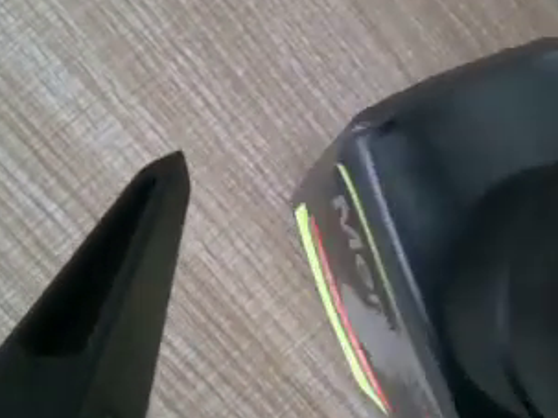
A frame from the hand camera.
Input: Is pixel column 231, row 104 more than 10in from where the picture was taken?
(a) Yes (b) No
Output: b
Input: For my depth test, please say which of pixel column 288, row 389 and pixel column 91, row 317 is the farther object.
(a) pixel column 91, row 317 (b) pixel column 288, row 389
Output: b
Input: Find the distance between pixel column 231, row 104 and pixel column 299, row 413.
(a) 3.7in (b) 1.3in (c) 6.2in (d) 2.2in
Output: a
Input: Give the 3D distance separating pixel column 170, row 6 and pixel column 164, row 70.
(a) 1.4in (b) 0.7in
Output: b
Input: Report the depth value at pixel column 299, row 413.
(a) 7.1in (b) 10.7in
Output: a
